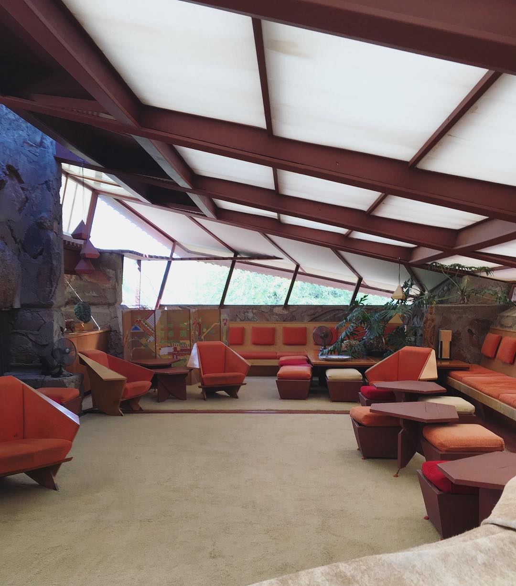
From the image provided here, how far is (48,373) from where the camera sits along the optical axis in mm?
6508

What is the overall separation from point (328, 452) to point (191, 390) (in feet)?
13.7

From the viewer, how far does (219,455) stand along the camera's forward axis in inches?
193

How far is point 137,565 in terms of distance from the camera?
2816 millimetres

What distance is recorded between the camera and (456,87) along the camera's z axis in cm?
284

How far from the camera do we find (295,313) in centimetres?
1142

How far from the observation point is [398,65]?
2.77 meters

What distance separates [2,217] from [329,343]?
6.56 metres

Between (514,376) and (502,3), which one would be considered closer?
(502,3)

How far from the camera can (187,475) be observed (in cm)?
434

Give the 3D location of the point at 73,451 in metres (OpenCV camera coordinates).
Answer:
(-1.85, 1.59, 5.09)

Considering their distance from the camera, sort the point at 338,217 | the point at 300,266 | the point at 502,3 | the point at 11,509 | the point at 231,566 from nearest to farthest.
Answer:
1. the point at 502,3
2. the point at 231,566
3. the point at 11,509
4. the point at 338,217
5. the point at 300,266

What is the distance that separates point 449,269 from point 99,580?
6.91m

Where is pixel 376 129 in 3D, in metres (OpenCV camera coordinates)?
(0.86, -1.18, 3.66)

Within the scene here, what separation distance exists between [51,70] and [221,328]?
18.4 feet

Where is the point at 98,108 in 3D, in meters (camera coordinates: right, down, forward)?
(-1.32, -1.52, 4.18)

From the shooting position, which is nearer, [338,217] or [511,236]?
[511,236]

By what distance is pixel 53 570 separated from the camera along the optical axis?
9.11ft

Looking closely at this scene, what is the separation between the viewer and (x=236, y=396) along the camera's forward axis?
7949 mm

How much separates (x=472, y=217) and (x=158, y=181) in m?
3.72

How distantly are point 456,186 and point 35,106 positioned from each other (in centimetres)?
358

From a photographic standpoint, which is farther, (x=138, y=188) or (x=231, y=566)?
(x=138, y=188)

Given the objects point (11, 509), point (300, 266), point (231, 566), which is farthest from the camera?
point (300, 266)
